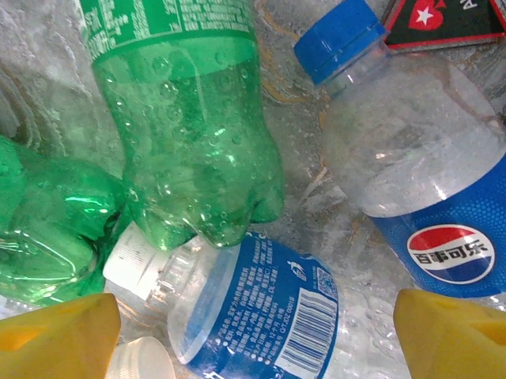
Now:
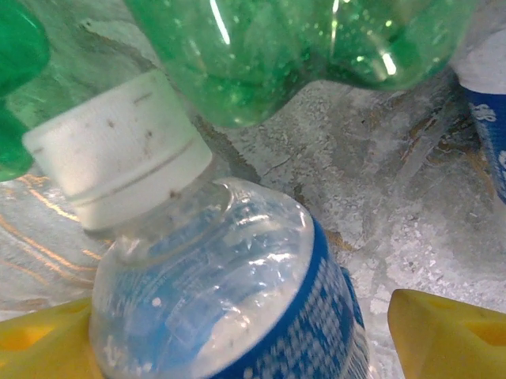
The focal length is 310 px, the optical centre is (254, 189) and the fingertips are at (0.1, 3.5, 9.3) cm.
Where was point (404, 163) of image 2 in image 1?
[351, 245]
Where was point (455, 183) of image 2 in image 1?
[394, 258]
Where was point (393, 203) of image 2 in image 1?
[349, 273]
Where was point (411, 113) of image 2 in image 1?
[349, 213]
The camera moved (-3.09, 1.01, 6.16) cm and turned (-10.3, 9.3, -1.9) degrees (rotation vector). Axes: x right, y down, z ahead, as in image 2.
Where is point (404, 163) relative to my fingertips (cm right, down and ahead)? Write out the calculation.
Same point in image 1: (351, 245)
Lens distortion: small
Without the rotation = (351, 245) rotated by (10.3, -9.3, 1.9) degrees = (296, 190)
Disparity in x = 296 − 404 = -108 px
Pixels from centre = 296 − 254 = 42 px
Depth = (focal length × move right − pixels from centre × move ahead) ÷ disparity = (310 × (-3.09) − 42 × 6.16) ÷ (-108) = (-957.9 − 258.72) ÷ (-108) = -1216.62 ÷ (-108) = 11.3 cm
Right of the camera = (x − centre x) × depth ÷ focal length = (404 − 254) × 11.3 ÷ 310 = 5.5 cm
Down from the camera = (y − centre y) × depth ÷ focal length = (163 − 189) × 11.3 ÷ 310 = -0.9 cm
From the fingertips = (right, down, depth) − fingertips = (5.5, -0.9, 11.3) − (0.1, 3.5, 9.3) = (5.4, -4.4, 2.0) cm
Would the fingertips close on that exact spot? no
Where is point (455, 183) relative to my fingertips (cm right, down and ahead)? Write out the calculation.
Same point in image 1: (394, 258)
Lens distortion: small
Without the rotation = (394, 258) rotated by (10.3, -9.3, 1.9) degrees = (333, 202)
Disparity in x = 333 − 455 = -122 px
Pixels from centre = 333 − 254 = 79 px
Depth = (focal length × move right − pixels from centre × move ahead) ÷ disparity = (310 × (-3.09) − 79 × 6.16) ÷ (-122) = (-957.9 − 486.64) ÷ (-122) = -1444.54 ÷ (-122) = 11.8 cm
Right of the camera = (x − centre x) × depth ÷ focal length = (455 − 254) × 11.8 ÷ 310 = 7.7 cm
Down from the camera = (y − centre y) × depth ÷ focal length = (183 − 189) × 11.8 ÷ 310 = -0.2 cm
From the fingertips = (right, down, depth) − fingertips = (7.7, -0.2, 11.8) − (0.1, 3.5, 9.3) = (7.6, -3.7, 2.5) cm
Would the fingertips close on that exact spot? no
